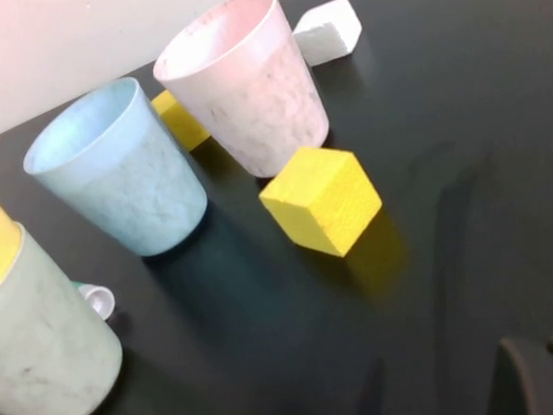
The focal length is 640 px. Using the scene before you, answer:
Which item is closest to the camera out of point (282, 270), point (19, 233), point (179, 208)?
point (19, 233)

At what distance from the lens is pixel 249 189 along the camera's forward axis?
0.319m

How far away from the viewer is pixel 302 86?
0.950ft

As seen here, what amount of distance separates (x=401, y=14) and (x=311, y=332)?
0.683ft

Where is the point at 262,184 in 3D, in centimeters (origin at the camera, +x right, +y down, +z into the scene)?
(-0.7, -1.2, 31.7)

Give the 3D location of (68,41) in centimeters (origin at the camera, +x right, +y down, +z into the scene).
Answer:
(-18.5, -14.8, 57.1)

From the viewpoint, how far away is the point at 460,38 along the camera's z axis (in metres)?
0.314

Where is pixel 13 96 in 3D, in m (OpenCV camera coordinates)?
(-0.255, -0.108, 0.624)

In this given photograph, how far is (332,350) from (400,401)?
3.4cm

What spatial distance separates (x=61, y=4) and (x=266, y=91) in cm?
34.7

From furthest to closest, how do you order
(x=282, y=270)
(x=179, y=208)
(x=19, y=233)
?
(x=179, y=208) → (x=282, y=270) → (x=19, y=233)

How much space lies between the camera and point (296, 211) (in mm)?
245

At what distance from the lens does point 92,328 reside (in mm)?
255

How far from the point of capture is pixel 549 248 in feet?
0.680

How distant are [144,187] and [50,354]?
85 millimetres

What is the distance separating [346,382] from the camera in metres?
0.212

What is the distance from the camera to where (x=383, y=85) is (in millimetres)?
322

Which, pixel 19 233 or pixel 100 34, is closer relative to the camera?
pixel 19 233

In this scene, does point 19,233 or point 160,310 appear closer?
point 19,233

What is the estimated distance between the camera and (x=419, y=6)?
35.6cm

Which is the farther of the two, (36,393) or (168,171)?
(168,171)

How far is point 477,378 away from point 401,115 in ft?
0.463

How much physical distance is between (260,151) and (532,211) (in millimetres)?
125
